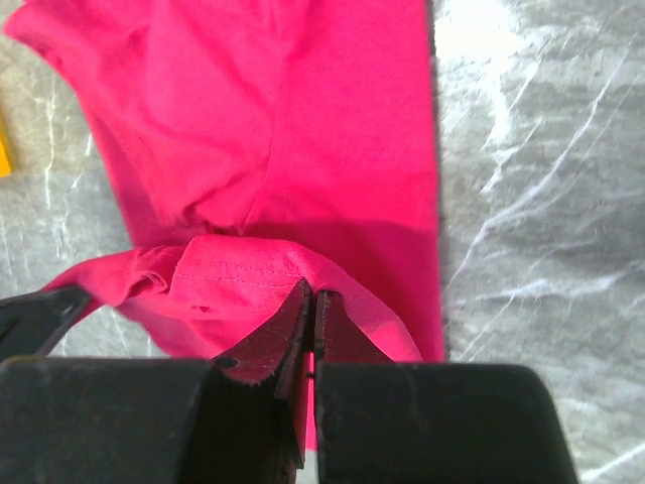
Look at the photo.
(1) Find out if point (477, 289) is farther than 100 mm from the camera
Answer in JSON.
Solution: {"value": true}
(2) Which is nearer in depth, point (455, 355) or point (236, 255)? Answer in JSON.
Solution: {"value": "point (236, 255)"}
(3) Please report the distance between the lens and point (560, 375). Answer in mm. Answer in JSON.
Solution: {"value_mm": 175}
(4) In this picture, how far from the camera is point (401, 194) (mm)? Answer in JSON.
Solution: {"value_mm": 173}
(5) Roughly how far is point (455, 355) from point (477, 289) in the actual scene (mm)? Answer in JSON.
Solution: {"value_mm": 41}
